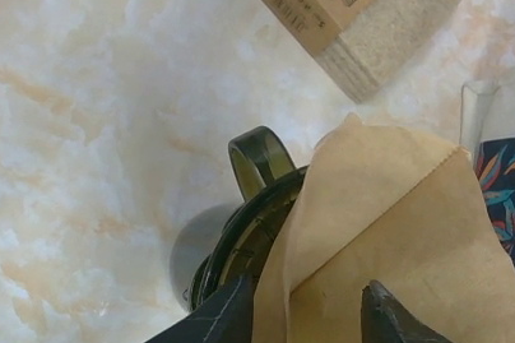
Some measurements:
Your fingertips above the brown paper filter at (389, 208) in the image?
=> No
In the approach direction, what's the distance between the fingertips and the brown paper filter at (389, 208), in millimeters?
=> About 17 mm
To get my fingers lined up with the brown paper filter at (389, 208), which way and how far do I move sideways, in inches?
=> 1.0 in right
